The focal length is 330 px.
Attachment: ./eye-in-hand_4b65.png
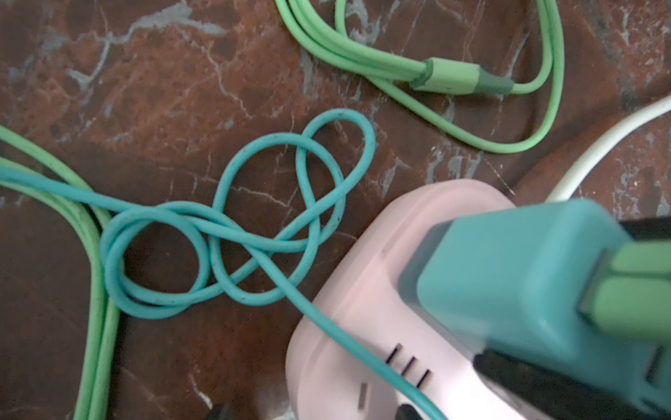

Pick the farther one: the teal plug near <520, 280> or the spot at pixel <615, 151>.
The spot at pixel <615, 151> lies farther out.

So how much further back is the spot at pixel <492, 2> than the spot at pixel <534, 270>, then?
0.088 meters farther.

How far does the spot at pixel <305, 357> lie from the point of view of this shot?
Maybe 0.090 meters.

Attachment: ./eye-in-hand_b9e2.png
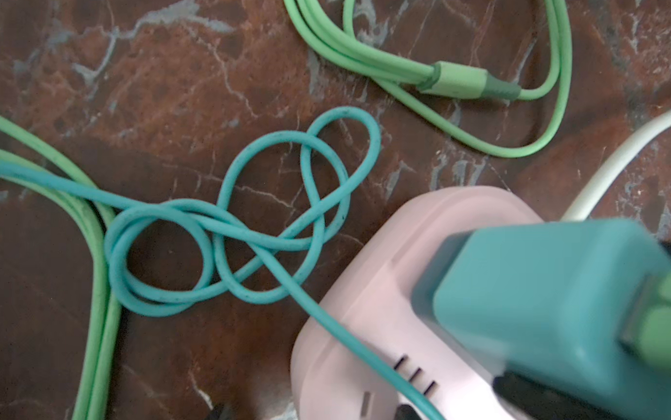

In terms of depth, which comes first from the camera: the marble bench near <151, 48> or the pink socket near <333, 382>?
The closer one is the pink socket.

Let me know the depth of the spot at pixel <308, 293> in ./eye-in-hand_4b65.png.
Looks like 0.121 meters.

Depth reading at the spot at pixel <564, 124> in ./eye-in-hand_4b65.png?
That's 0.159 meters.

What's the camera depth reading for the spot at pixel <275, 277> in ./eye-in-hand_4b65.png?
0.098 meters, roughly.

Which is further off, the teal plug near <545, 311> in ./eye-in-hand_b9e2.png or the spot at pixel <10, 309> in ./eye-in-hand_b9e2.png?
It's the spot at pixel <10, 309> in ./eye-in-hand_b9e2.png.

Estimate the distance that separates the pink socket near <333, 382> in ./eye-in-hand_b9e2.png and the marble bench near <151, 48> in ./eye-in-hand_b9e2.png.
About 0.116 meters apart.

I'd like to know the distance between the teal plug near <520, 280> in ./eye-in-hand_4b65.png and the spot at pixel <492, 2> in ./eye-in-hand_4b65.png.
Roughly 0.133 meters.

